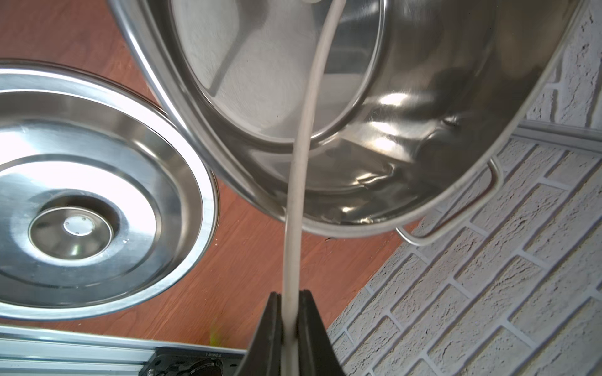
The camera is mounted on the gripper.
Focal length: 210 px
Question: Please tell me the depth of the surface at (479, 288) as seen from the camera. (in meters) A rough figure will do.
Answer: 0.42 m

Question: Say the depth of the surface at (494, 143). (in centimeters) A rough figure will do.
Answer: 16 cm

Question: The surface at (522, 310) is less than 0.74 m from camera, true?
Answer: yes

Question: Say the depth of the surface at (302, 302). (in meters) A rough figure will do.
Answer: 0.08 m

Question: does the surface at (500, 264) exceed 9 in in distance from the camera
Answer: yes

